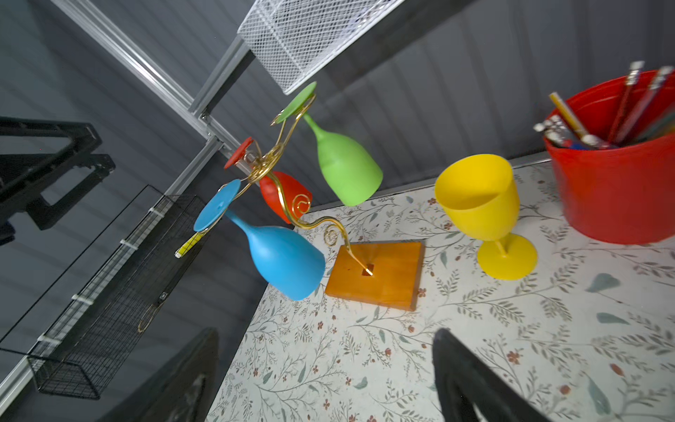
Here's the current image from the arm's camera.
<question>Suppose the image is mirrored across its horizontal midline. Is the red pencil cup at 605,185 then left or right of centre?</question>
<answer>right</answer>
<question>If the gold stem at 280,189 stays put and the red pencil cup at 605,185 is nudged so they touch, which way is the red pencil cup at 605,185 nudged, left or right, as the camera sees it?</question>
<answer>left</answer>
